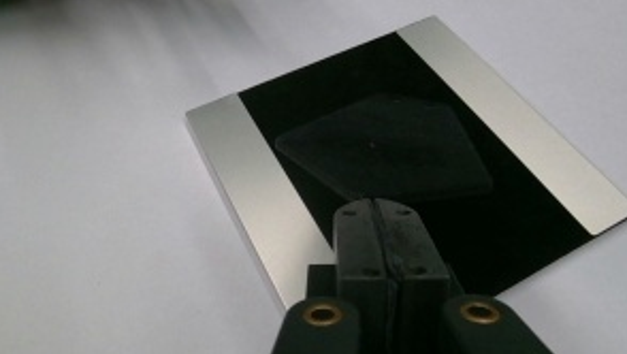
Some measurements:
Please tell me whether the plate located at (414, 163) or the spot at (427, 286) is farther from the camera. Tell me briefly.

The plate located at (414, 163).

Please tell me whether the spot at (15, 227) or the spot at (124, 7) is farther from the camera. Tell me briefly.

The spot at (124, 7).

Please tell me whether the spot at (399, 116) or the spot at (3, 286) is farther from the camera. Tell me briefly.

The spot at (399, 116).

Please tell me whether the spot at (152, 310) or the spot at (527, 43) is farther from the camera. Tell me briefly.

The spot at (527, 43).

What's the spatial distance between the spot at (527, 43) and the plate located at (414, 163)? [cm] Tell me briefly.

It's about 11.4 centimeters.

